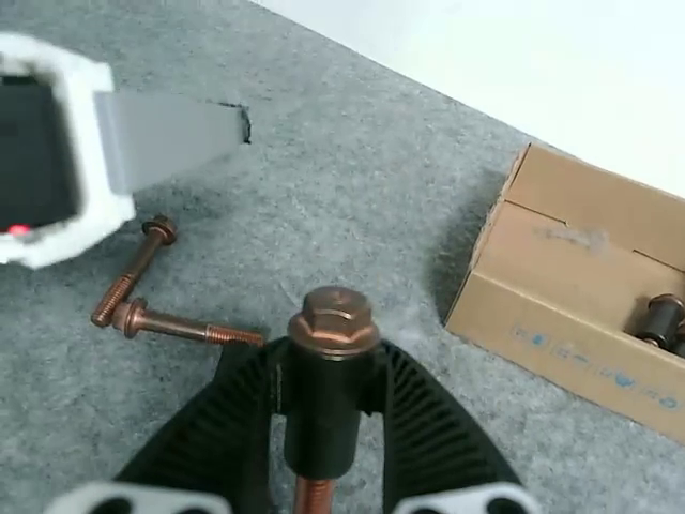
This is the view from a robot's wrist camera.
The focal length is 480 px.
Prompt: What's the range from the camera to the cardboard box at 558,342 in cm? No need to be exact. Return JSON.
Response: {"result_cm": 25}

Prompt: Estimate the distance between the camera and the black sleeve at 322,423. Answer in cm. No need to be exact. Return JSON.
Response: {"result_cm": 12}

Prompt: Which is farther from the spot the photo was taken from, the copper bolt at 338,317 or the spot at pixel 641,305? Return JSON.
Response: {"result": "spot at pixel 641,305"}

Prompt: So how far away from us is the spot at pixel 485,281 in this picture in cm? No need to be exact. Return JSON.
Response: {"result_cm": 24}

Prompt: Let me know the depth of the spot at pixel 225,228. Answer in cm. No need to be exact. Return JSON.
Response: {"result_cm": 31}

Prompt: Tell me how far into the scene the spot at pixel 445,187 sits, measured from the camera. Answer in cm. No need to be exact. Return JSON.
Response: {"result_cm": 39}

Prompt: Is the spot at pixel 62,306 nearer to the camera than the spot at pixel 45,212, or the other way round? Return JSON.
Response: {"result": "spot at pixel 45,212"}

